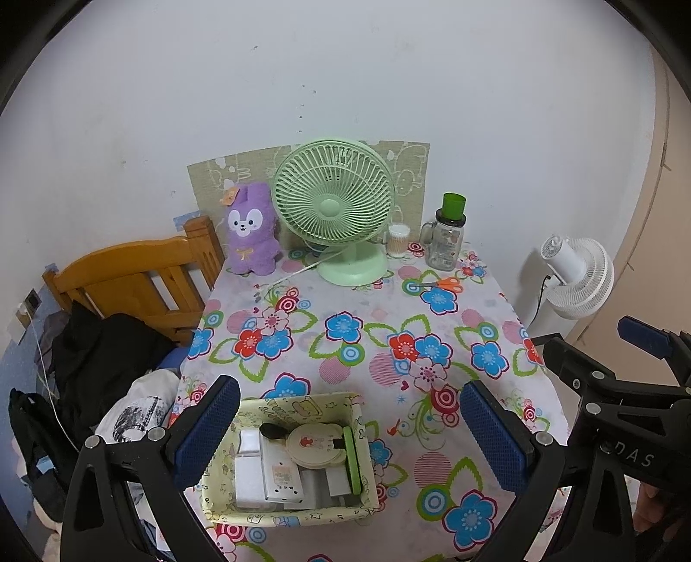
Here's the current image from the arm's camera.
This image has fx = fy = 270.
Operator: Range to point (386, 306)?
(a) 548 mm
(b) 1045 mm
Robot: a
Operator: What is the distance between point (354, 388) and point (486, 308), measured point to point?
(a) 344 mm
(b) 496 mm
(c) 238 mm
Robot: a
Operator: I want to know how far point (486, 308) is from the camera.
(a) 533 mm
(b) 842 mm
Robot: a
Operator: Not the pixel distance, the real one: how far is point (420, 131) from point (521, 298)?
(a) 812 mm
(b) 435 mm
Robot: a
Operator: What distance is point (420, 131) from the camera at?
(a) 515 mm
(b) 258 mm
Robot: a
